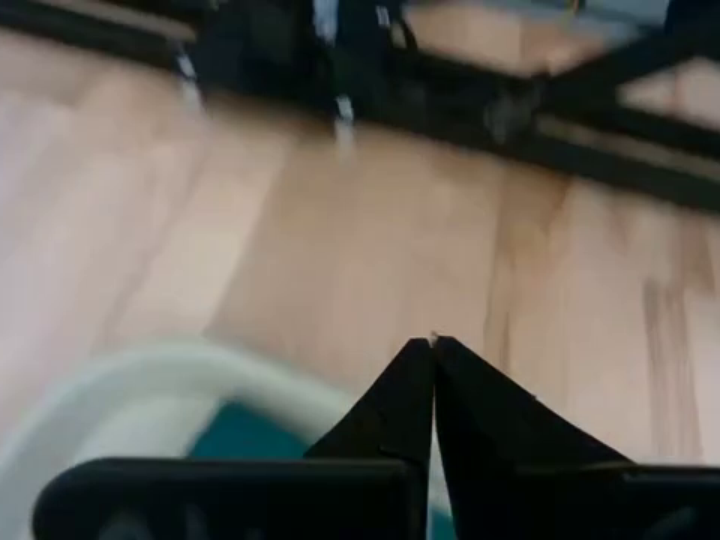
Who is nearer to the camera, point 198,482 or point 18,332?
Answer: Point 198,482.
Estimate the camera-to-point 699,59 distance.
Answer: Roughly 252 millimeters.
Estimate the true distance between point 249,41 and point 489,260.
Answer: Roughly 206 millimeters.
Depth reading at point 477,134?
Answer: Roughly 324 millimeters.
